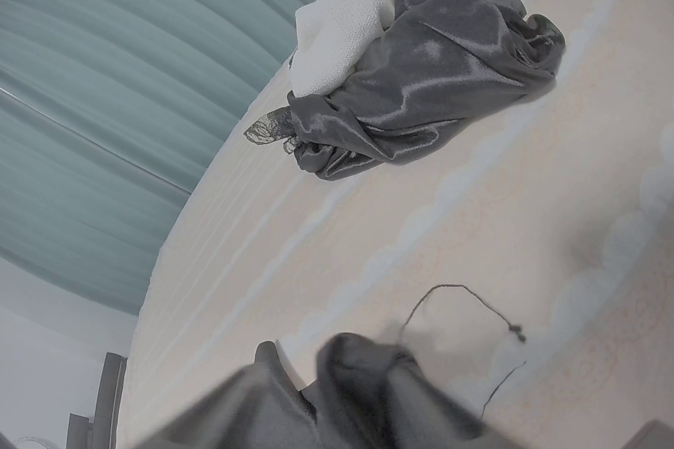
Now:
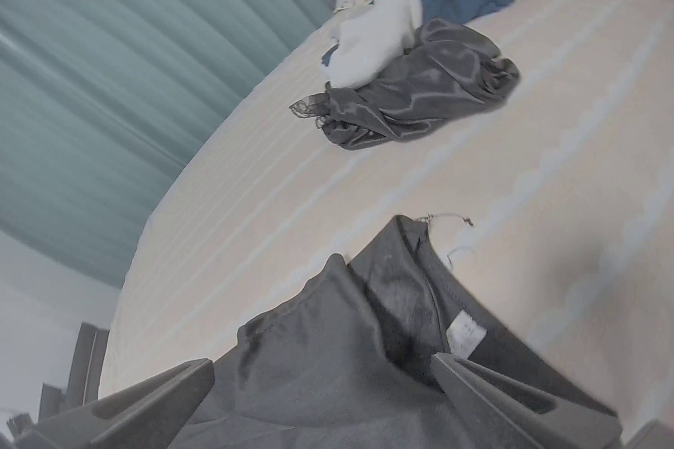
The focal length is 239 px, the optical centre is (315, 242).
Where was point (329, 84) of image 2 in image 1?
[292, 94]
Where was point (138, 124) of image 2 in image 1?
[142, 157]
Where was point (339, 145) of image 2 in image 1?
[315, 174]
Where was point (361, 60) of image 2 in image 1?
[327, 52]
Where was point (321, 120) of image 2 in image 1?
[290, 143]
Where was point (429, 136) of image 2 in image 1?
[438, 151]
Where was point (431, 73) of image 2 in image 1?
[428, 48]
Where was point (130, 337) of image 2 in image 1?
[139, 381]
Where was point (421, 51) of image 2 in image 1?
[406, 20]
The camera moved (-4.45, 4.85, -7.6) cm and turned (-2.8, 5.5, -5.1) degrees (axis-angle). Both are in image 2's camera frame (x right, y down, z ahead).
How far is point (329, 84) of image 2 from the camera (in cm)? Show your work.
Same point in image 1: (292, 94)
Lens distortion: too large to triangulate
Depth by eye ≈ 26.8 cm
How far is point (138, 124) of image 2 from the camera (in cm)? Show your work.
Same point in image 1: (142, 157)
Lens distortion: too large to triangulate
Depth by eye ≈ 118.2 cm
